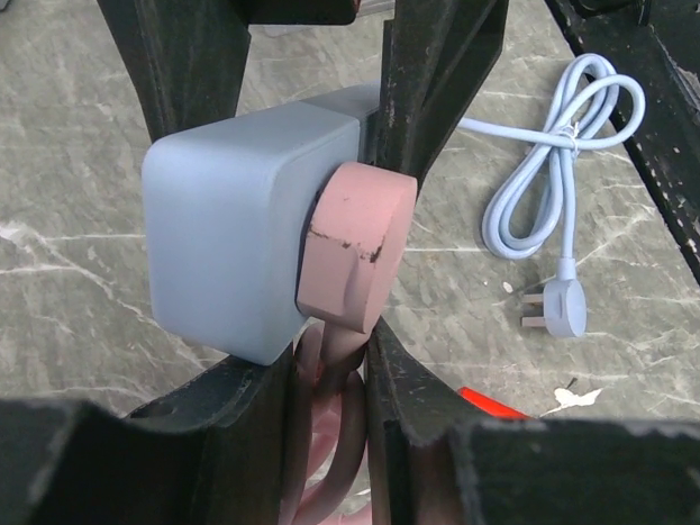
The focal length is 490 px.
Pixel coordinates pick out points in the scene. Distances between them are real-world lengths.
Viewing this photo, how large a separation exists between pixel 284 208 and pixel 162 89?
6.1 cm

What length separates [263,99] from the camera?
0.355 meters

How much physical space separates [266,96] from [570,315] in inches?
10.04

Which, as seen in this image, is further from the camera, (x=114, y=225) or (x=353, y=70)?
(x=353, y=70)

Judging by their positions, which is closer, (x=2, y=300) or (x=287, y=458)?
(x=287, y=458)

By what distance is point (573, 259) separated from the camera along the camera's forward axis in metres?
0.314

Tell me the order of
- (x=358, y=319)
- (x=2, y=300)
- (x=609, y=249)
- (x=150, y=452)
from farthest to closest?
(x=609, y=249)
(x=2, y=300)
(x=358, y=319)
(x=150, y=452)

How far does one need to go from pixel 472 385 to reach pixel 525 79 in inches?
9.35

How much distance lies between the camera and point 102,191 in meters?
0.327

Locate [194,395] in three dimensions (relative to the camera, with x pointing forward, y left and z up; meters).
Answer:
(0.083, 0.027, -0.023)

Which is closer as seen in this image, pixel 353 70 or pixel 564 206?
pixel 564 206

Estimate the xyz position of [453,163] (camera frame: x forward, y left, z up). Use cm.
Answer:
(35.2, -7.5, 7.2)

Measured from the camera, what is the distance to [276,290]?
93mm

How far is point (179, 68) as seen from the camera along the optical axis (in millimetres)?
128

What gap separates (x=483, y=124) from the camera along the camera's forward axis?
34.8cm

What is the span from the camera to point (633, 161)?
0.374 m

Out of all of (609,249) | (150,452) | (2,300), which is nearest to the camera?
(150,452)

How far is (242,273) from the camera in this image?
8.8cm

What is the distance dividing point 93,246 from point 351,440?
26.2 cm

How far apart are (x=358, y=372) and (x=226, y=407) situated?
0.055 meters

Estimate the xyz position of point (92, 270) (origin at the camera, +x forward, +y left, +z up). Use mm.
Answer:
(313, 166, -5)

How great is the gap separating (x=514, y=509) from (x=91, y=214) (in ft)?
1.142

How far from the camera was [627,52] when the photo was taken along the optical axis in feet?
1.272
